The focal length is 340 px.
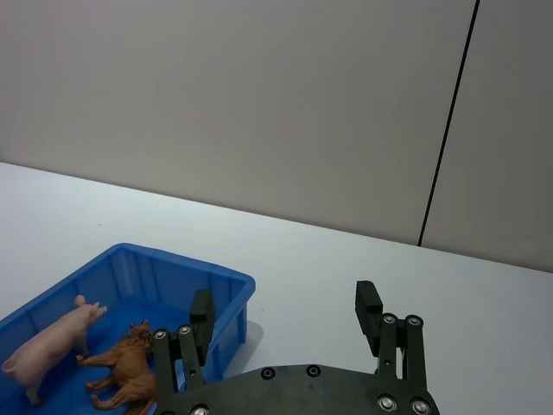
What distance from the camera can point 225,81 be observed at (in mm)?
518

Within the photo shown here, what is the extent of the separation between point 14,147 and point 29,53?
24.6 cm

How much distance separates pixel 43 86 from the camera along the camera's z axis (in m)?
0.65

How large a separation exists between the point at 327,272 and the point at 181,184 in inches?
13.15

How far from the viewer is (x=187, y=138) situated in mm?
588

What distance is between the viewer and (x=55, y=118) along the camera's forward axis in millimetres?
675

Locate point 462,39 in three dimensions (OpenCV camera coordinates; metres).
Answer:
(0.218, -0.196, 0.391)

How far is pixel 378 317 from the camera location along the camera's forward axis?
0.484ft

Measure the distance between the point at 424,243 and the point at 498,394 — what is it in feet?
0.80

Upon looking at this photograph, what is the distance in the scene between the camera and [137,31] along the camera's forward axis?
1.741ft

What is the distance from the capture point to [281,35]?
0.46m

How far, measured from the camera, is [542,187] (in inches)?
16.62

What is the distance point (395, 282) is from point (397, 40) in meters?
0.30

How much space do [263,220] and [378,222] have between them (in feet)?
0.61

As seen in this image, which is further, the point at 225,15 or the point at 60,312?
the point at 225,15

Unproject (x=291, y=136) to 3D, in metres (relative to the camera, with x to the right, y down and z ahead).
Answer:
(0.025, -0.110, 0.521)

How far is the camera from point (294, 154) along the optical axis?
0.53 metres

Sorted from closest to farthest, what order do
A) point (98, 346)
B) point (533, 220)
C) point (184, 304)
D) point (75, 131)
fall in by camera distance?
point (98, 346) < point (184, 304) < point (533, 220) < point (75, 131)

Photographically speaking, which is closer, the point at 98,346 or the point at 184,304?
the point at 98,346

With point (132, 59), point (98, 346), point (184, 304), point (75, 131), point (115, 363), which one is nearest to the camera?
point (115, 363)

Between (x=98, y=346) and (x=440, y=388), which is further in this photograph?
(x=98, y=346)

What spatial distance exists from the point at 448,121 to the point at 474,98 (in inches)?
1.52

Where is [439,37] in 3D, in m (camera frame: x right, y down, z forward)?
(0.195, -0.202, 0.400)
